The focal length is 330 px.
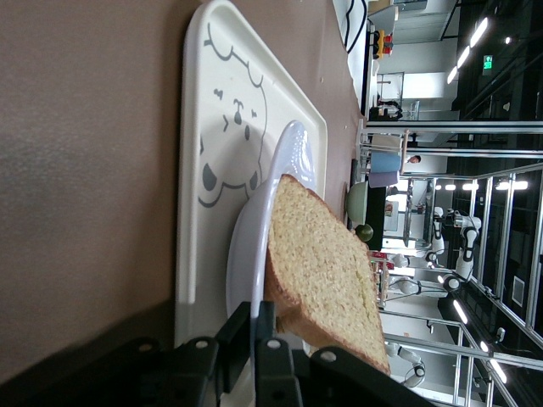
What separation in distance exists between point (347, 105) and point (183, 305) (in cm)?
79.3

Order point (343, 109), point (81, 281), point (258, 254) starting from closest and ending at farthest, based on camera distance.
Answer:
point (81, 281), point (258, 254), point (343, 109)

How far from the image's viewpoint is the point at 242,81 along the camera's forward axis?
0.742ft

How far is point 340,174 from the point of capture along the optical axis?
822mm

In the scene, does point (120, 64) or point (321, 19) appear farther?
point (321, 19)

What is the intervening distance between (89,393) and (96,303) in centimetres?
4.0

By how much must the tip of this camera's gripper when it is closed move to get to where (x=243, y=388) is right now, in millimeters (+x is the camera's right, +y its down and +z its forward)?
(-14, 81, 93)

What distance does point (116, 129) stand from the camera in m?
0.127

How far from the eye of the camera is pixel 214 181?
19.9 centimetres

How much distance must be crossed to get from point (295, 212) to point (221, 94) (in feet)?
0.300

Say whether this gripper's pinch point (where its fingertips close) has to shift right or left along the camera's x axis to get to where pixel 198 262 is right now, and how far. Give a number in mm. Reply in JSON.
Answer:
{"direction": "left", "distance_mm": 33}

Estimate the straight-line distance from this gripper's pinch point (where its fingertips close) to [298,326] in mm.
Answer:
35

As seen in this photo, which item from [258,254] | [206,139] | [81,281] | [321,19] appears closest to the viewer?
[81,281]

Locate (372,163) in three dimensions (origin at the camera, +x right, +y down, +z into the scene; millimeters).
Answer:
(368, -164, 1226)

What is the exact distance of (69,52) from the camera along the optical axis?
0.106 metres

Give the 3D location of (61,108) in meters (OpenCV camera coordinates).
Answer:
(-0.069, -0.032, 0.105)

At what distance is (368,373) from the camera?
101mm

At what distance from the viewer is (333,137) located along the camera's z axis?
65.6 centimetres

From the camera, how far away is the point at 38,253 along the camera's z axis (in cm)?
10.1

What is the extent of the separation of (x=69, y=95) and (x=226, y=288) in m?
0.121

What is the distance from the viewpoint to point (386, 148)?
1214 mm

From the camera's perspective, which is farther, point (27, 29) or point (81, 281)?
point (81, 281)

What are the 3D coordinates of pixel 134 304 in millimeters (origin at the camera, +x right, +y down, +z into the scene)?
(-61, 43, 144)

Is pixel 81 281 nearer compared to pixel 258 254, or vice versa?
pixel 81 281

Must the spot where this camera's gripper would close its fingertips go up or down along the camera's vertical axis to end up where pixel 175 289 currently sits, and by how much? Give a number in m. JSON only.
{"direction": "up", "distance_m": 0.019}

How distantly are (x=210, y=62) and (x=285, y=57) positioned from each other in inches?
6.38
